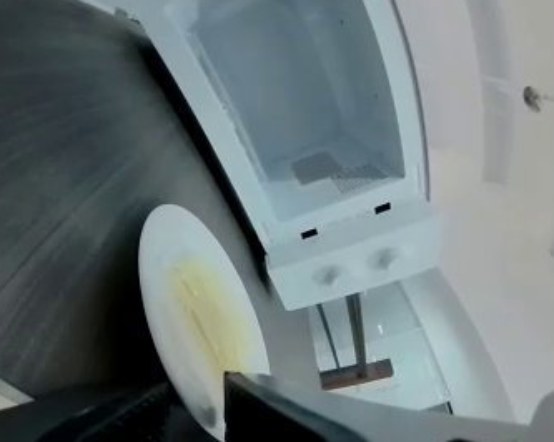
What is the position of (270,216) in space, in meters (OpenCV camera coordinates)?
(-0.008, -0.006, 0.337)

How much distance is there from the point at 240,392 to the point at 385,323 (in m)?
4.853

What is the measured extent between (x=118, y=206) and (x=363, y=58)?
1.157ft

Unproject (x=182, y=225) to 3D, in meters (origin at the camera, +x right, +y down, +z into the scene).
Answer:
(-0.057, 0.002, 0.146)

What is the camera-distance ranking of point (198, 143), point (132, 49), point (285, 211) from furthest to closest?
point (285, 211) → point (198, 143) → point (132, 49)

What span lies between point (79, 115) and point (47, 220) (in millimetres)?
71

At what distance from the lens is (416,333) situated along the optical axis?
12.817 feet

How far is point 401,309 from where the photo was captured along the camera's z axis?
4.266 meters

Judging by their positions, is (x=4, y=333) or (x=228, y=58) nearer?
(x=4, y=333)

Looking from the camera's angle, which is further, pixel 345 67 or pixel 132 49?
pixel 345 67

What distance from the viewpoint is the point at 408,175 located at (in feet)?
1.073

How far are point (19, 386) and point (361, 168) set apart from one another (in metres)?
0.423

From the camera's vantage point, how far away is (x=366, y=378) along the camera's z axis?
2164 millimetres

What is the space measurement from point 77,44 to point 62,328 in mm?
181

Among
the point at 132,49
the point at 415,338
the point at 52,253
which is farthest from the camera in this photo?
the point at 415,338

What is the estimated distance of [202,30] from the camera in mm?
381

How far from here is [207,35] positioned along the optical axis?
1.312ft

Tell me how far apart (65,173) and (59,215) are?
2.2cm

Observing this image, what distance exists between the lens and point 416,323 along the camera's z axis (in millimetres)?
4023

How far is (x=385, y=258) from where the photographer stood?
345 mm

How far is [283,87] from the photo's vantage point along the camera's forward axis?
474 mm

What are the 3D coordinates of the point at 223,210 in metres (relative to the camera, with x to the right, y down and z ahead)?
(-0.065, -0.014, 0.309)

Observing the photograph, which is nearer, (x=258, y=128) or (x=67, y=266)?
(x=67, y=266)
